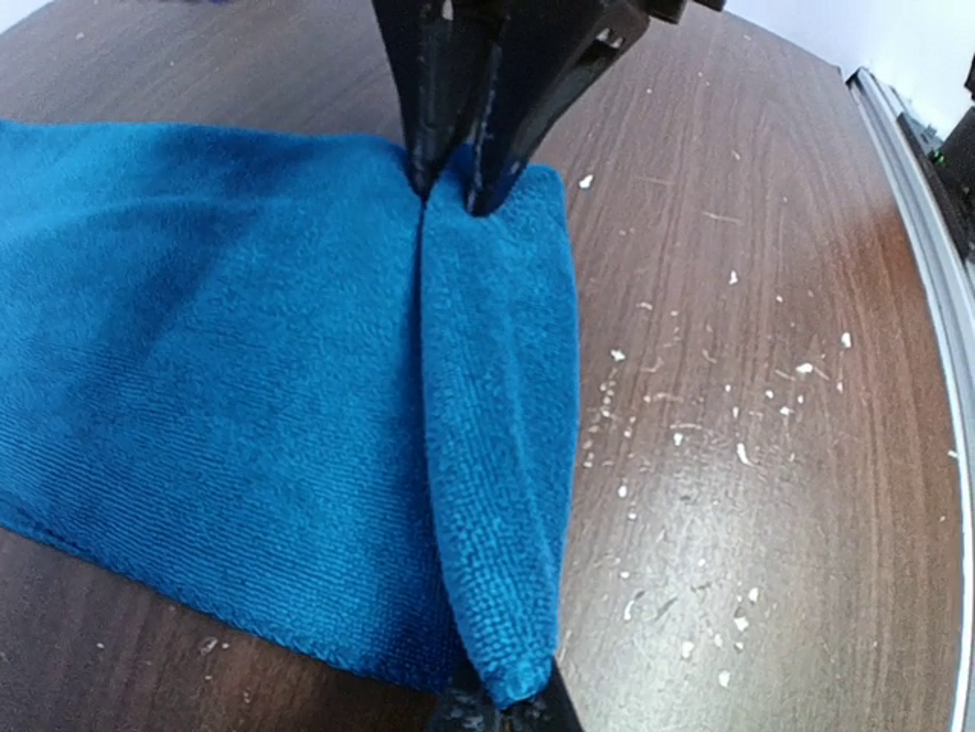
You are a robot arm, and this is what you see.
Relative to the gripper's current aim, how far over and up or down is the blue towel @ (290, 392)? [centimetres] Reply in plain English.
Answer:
The horizontal and vertical correction to target the blue towel is 5.0 centimetres to the left and 3.8 centimetres up.
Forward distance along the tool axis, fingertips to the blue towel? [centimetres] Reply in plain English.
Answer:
The approach-axis offset between the TCP and the blue towel is 3.8 centimetres.
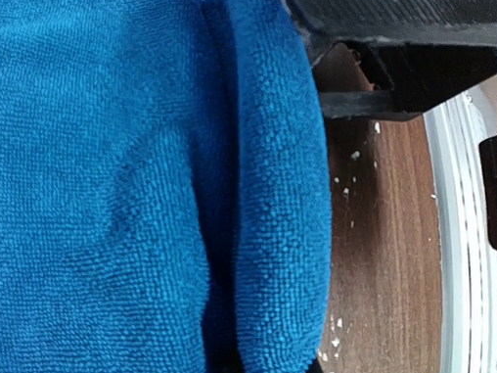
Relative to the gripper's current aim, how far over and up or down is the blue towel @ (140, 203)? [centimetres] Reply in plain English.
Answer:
The horizontal and vertical correction to target the blue towel is 3.4 centimetres to the left and 4.8 centimetres up.
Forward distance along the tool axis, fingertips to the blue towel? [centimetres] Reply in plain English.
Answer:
The approach-axis offset between the TCP and the blue towel is 0.6 centimetres.
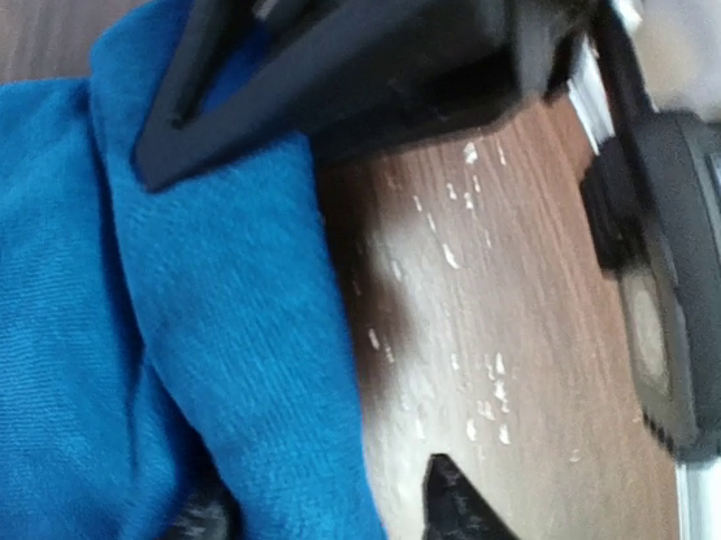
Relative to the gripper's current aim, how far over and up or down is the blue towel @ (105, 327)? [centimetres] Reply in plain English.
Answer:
The horizontal and vertical correction to target the blue towel is 5.5 centimetres to the left and 3.1 centimetres up.
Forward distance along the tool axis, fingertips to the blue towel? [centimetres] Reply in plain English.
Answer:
The approach-axis offset between the TCP and the blue towel is 1.3 centimetres.
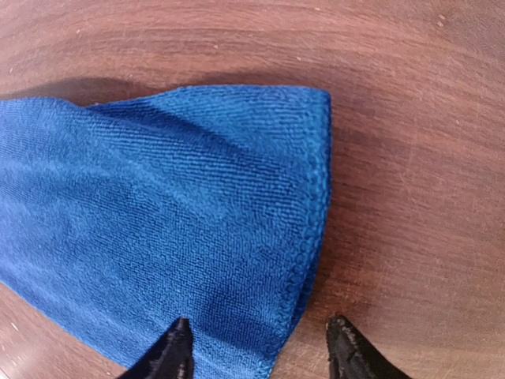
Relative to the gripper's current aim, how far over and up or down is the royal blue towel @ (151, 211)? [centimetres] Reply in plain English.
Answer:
The horizontal and vertical correction to target the royal blue towel is 4.2 centimetres to the left and 4.0 centimetres up.
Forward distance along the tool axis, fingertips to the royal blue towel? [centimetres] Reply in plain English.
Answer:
The approach-axis offset between the TCP and the royal blue towel is 2.3 centimetres.
